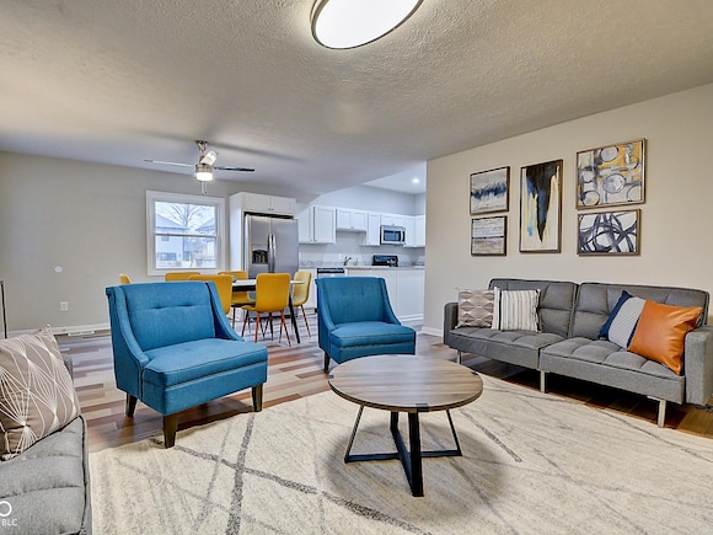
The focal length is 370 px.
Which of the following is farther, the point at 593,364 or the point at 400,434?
the point at 593,364

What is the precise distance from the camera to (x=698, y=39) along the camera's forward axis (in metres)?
2.36

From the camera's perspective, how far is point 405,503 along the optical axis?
64.5 inches

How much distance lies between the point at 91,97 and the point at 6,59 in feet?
2.08

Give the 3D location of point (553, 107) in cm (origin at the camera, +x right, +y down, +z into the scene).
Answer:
(179, -145, 342)

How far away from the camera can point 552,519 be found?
1548 millimetres

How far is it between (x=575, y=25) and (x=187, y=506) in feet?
10.6

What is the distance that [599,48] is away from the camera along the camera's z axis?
8.03ft

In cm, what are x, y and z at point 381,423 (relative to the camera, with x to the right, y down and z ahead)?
(16, 100, 240)

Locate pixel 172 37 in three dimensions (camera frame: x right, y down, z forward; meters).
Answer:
(-1.14, -1.43, 2.31)

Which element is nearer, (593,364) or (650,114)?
(593,364)

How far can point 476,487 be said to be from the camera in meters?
1.75

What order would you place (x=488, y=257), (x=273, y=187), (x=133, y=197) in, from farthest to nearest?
(x=273, y=187), (x=133, y=197), (x=488, y=257)

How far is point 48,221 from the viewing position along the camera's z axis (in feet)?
16.6

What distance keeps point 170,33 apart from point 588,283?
3805mm

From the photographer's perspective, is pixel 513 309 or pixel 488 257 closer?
pixel 513 309

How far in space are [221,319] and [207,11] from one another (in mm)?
1993

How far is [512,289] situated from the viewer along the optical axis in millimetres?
3845

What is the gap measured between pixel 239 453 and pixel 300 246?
572 cm

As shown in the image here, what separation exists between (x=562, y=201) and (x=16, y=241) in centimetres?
666

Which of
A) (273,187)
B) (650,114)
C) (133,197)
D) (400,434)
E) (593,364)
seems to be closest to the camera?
(400,434)

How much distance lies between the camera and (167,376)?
2.04 m

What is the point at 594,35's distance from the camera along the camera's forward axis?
2303 mm
